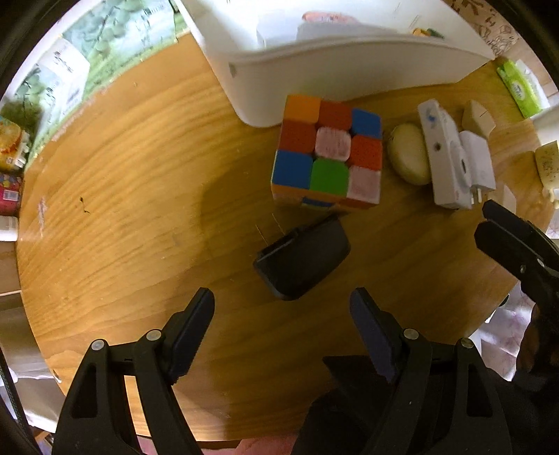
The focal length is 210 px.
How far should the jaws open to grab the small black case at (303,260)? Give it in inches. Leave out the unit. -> 1.6
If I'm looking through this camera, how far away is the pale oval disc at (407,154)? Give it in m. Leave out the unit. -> 0.150
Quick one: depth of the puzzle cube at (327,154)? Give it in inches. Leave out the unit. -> 4.1
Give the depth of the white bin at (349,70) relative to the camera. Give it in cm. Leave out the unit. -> 10.5
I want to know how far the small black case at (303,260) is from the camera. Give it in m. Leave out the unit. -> 0.137
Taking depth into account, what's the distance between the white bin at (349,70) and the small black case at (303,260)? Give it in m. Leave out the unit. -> 0.132
